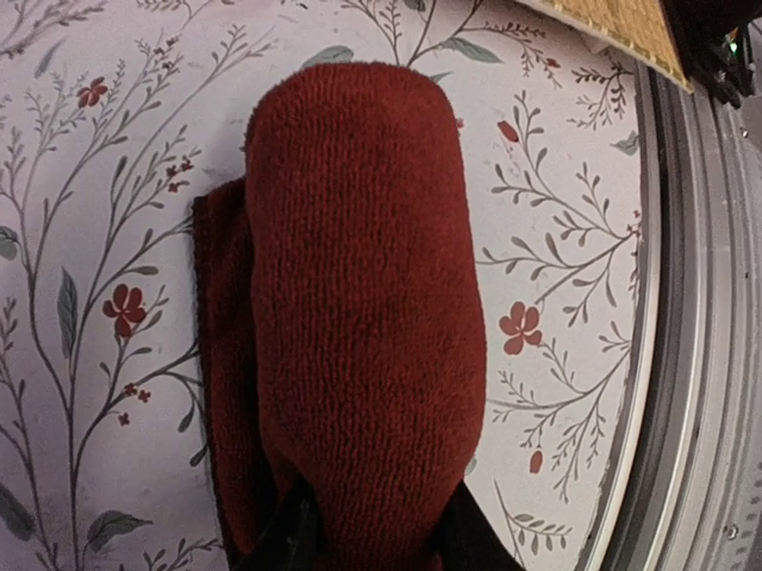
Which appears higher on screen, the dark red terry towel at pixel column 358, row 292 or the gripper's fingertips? the dark red terry towel at pixel column 358, row 292
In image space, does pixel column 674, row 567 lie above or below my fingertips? below
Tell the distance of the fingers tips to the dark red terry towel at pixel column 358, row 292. approximately 5.4 centimetres
